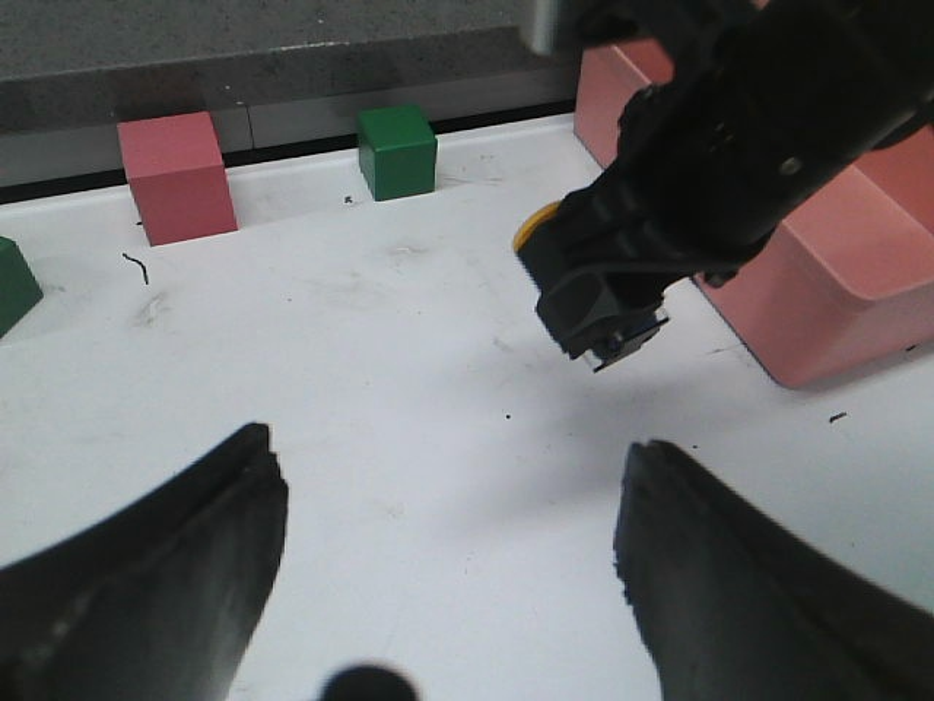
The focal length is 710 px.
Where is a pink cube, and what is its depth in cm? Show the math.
Position in the image: (172, 161)
Edges: (163, 118), (190, 238)
Size in pixels = √((190 − 163)² + (238 − 118)²) = 123 px
Actual size ≈ 8.1 cm
Distance from the camera = focal length × actual size ÷ size in pixels = 710 × 8.1 ÷ 123 = 46.8 cm
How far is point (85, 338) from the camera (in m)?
0.443
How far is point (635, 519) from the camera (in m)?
0.108
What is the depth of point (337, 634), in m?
0.348
